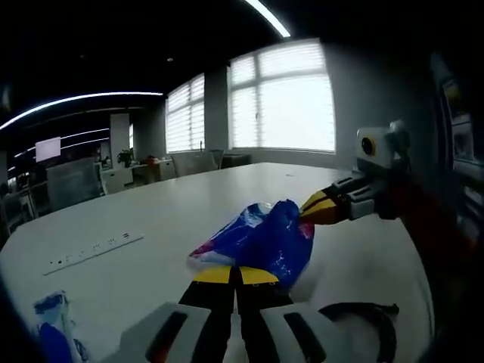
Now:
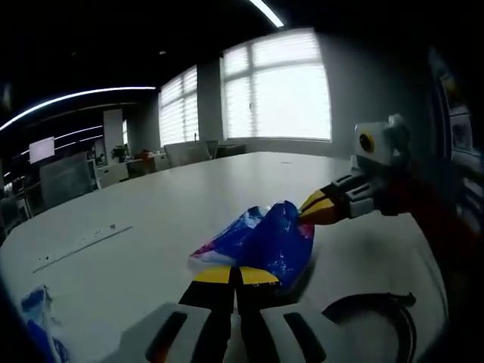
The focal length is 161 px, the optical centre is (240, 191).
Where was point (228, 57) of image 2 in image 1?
[235, 66]
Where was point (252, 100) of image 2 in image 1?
[258, 110]
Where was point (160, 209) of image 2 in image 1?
[170, 218]
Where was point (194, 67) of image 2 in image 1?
[202, 75]
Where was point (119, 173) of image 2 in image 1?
[124, 178]
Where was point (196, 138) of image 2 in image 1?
[201, 146]
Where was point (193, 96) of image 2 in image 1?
[200, 104]
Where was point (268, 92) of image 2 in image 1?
[273, 102]
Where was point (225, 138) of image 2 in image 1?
[230, 147]
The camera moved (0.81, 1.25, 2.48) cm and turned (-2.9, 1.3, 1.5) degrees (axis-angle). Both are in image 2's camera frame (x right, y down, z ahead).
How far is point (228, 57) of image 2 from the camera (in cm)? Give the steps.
Same point in image 1: (235, 66)
Lens distortion: too large to triangulate
Depth by eye ≈ 207.9 cm
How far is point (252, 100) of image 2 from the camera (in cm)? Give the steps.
Same point in image 1: (258, 110)
Lens distortion: too large to triangulate
Depth by eye ≈ 211.9 cm
